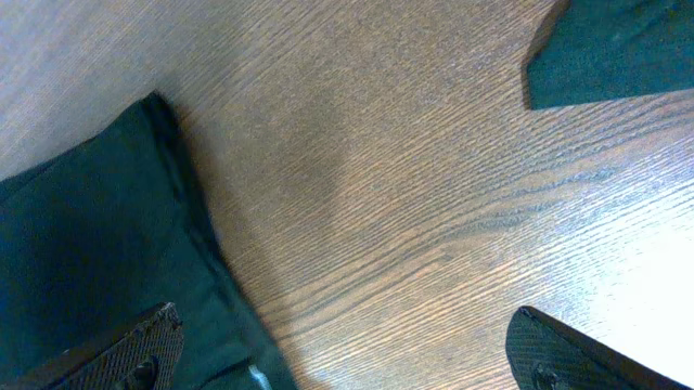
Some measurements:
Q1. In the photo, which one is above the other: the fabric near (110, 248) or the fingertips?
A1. the fabric near (110, 248)

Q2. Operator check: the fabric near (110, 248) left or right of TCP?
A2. left

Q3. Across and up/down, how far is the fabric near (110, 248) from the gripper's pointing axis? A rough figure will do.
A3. 20 cm left, then 10 cm down

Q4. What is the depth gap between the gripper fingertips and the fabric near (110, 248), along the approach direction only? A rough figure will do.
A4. approximately 18 cm

